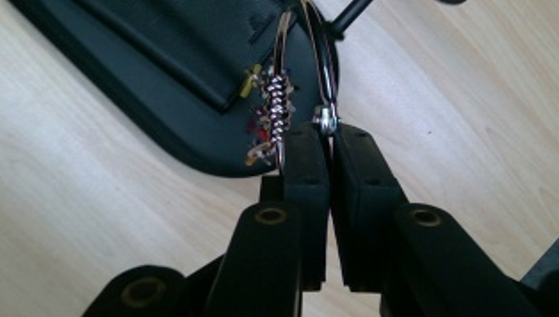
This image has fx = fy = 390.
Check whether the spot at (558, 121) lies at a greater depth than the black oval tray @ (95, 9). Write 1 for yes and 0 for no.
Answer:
1
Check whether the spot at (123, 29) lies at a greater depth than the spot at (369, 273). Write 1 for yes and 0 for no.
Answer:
1
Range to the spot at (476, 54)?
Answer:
The spot at (476, 54) sits about 32.1 cm away.
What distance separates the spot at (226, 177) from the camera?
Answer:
30.9 cm, roughly.
